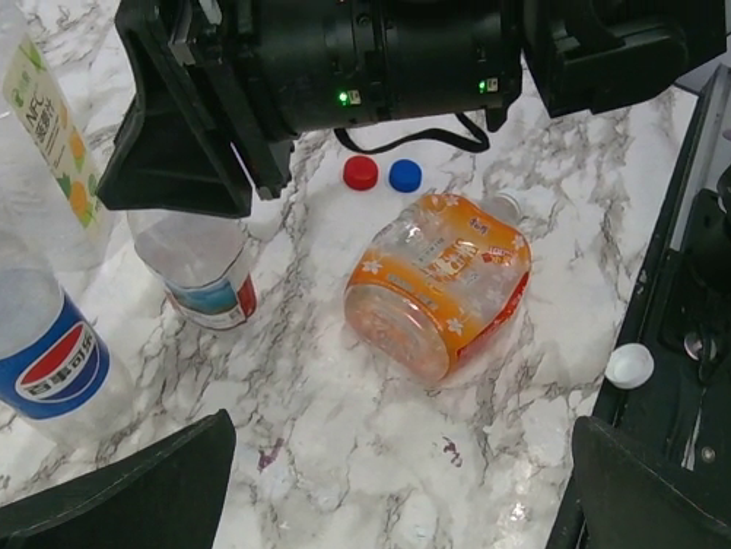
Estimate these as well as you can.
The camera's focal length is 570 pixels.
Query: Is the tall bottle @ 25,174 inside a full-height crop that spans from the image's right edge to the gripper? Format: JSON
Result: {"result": "no"}
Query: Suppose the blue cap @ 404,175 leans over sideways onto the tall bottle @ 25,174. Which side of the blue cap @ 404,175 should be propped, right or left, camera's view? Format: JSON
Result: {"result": "left"}
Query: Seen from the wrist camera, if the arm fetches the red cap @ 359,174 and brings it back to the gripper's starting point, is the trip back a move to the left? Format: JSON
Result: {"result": "no"}
